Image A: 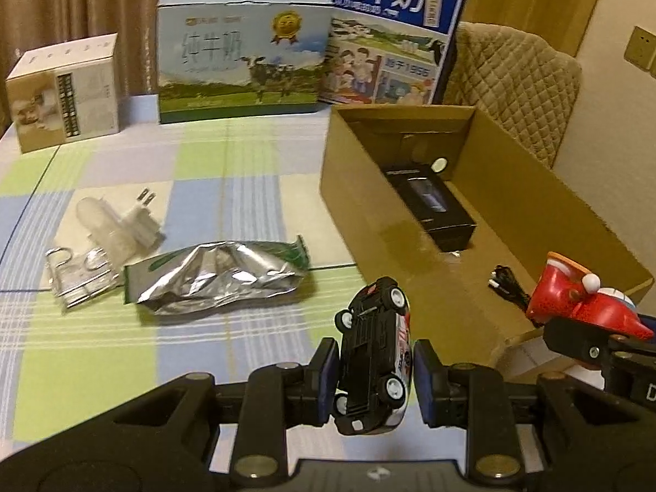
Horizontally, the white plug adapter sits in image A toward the left.
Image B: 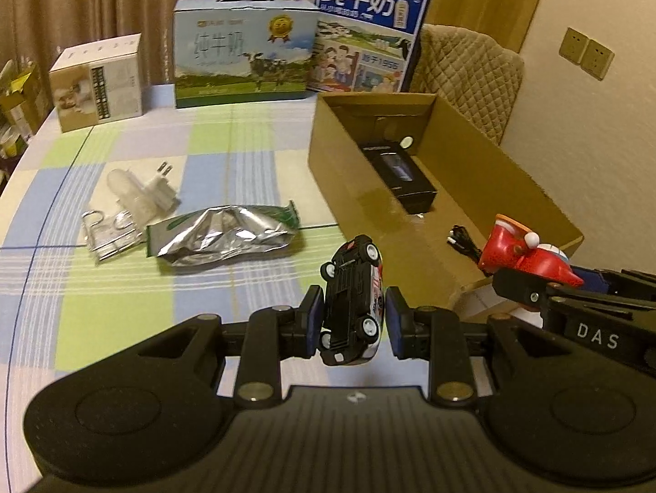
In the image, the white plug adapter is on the left.
